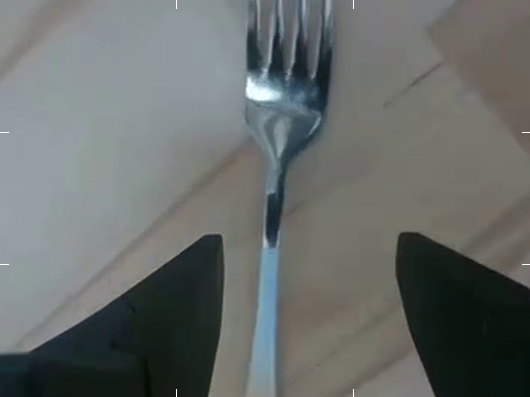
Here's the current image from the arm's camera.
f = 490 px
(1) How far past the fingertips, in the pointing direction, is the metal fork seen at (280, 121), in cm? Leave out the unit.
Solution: 3.1
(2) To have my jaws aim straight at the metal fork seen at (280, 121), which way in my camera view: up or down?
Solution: up
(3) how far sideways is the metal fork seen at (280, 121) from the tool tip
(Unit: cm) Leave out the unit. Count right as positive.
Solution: -0.6
